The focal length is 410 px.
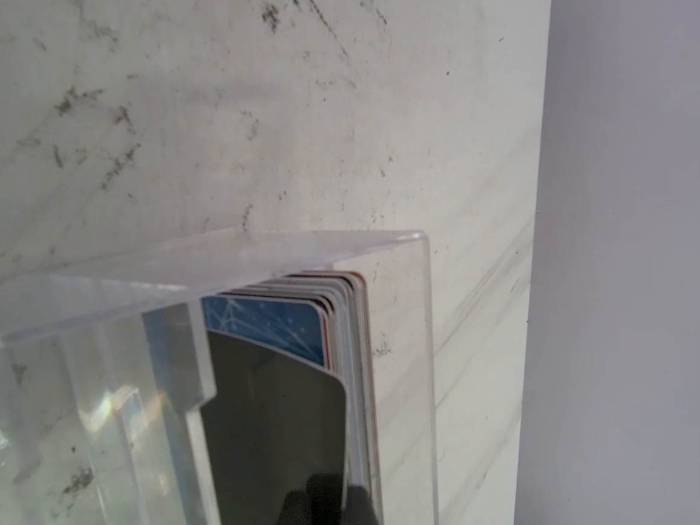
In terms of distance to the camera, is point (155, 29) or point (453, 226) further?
point (453, 226)

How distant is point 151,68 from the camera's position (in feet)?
0.394

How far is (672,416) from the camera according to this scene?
1.190 ft

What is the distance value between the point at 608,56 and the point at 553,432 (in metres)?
0.322

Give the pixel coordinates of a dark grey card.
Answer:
[275, 421]

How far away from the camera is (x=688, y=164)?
0.339 meters

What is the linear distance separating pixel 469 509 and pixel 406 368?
0.153 m

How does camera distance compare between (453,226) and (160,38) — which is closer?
(160,38)

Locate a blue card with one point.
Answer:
[269, 328]

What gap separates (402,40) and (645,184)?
26.7cm

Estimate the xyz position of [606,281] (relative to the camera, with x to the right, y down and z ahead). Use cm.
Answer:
(22.5, 1.7, 37.9)

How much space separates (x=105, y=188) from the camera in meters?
0.113

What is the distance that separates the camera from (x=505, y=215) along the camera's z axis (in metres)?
0.303

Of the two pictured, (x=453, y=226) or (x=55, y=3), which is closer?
(x=55, y=3)

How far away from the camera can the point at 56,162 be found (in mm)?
104

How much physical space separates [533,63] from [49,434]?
1.135 ft

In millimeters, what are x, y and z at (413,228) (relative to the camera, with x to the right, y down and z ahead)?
(33, -17, 224)

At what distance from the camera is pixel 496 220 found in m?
0.293

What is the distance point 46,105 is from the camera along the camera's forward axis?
0.335ft
